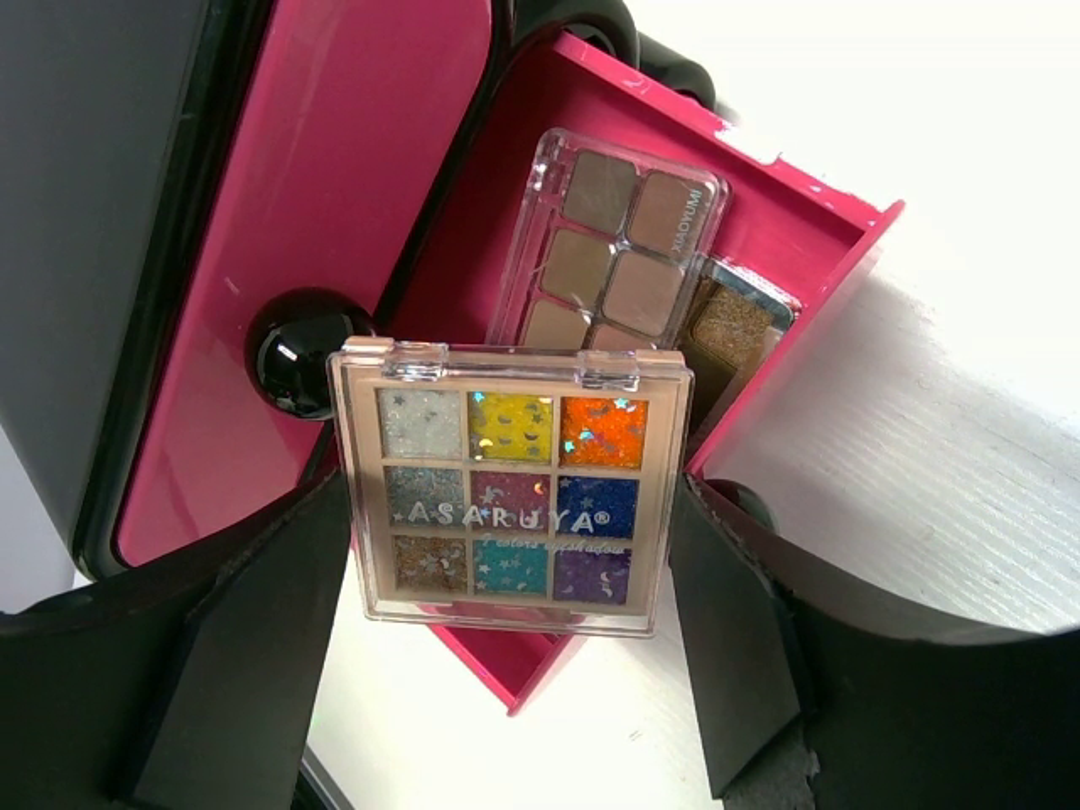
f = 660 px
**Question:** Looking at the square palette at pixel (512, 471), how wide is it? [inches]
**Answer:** around 2.7 in

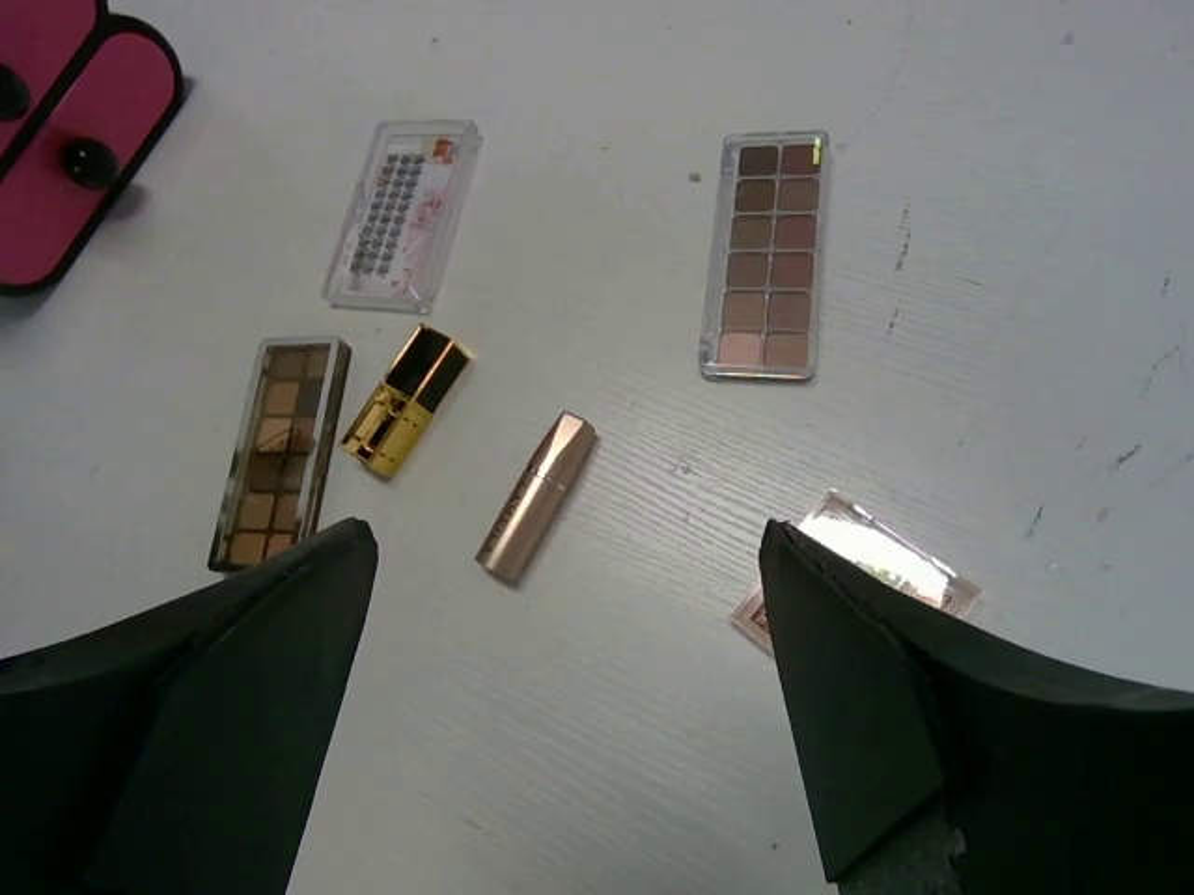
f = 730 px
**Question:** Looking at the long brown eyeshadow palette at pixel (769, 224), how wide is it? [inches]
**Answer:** around 2.0 in

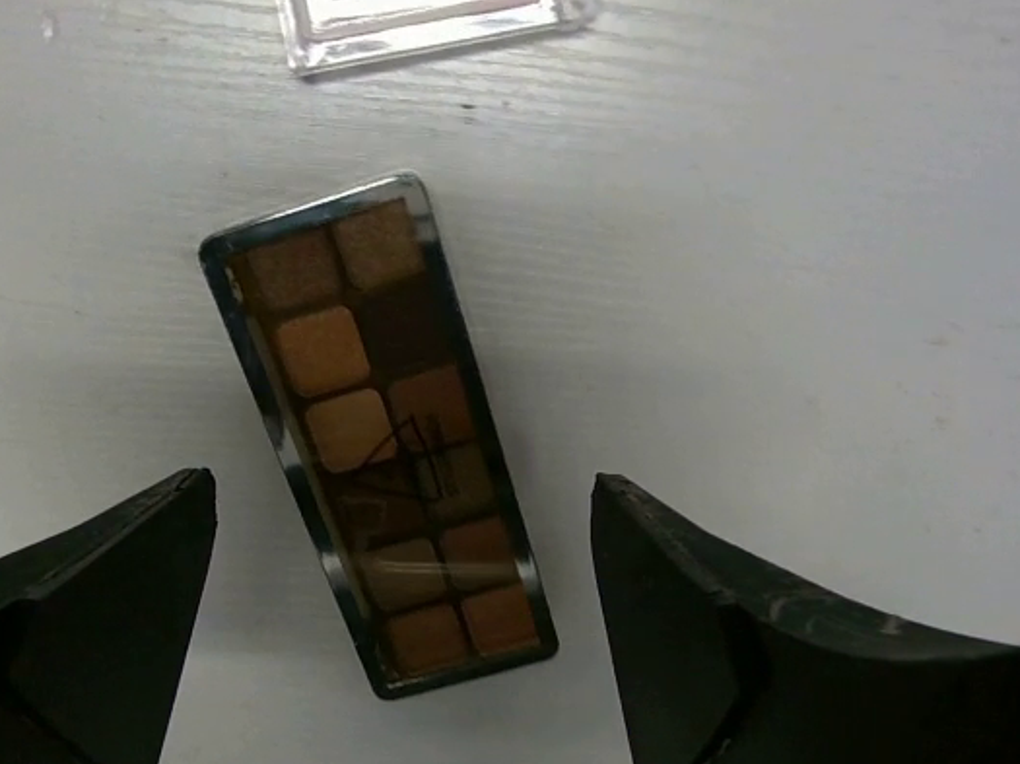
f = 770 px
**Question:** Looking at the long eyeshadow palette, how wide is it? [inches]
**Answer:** around 2.1 in

